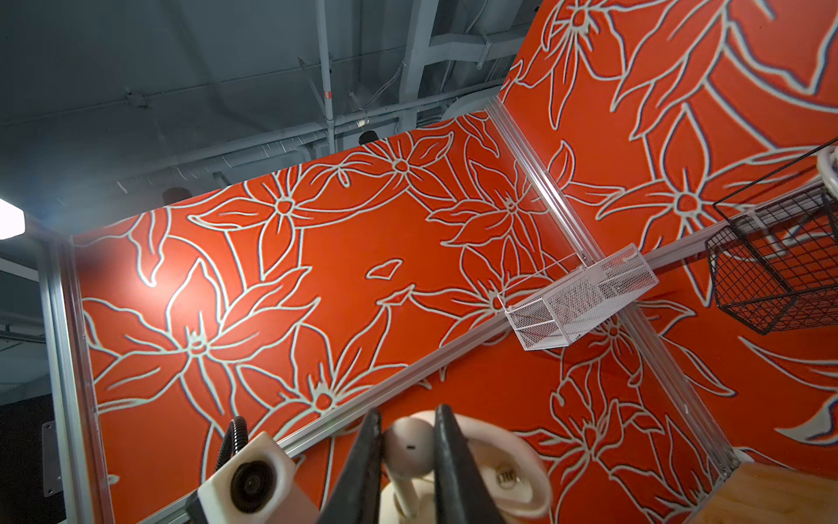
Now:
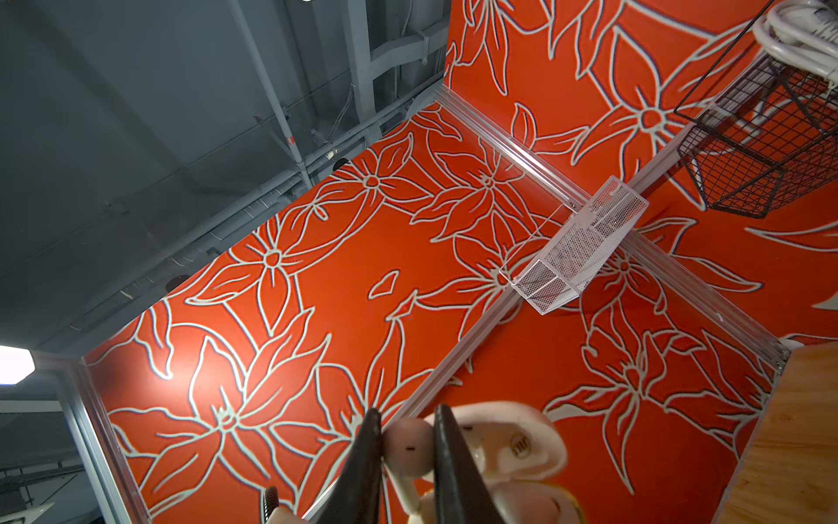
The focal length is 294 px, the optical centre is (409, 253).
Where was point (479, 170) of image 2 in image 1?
[506, 192]
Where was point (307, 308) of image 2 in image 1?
[304, 265]
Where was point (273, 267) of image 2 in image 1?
[282, 215]
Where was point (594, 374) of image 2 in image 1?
[555, 421]
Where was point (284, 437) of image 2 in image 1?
[248, 381]
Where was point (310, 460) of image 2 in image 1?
[267, 410]
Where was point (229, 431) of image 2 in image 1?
[196, 357]
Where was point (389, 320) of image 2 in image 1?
[380, 304]
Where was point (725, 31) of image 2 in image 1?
[788, 147]
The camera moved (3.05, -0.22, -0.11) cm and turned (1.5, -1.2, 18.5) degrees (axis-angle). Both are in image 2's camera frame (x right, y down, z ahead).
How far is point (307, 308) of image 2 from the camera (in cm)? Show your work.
Match in image 1: (304, 265)
Lens distortion: small
With the camera's turn undone = (304, 265) rotated by (-1.5, 1.2, -18.5) degrees = (321, 304)
Shift in x = 321 - 307 = 14 px
Pixels from centre = 321 - 409 = -88 px
Depth = (focal length * move right - pixels from centre * move ahead) / shift = (294 * 3.05 - (-88) * (-0.11)) / 14 = (896.7 - 9.68) / 14 = 887.02 / 14 = 63.4 cm
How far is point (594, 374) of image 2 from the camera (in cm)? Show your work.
Match in image 1: (555, 421)
Lens distortion: small, but non-square pixels can throw off triangulation
Depth by eye ~ 58.8 cm
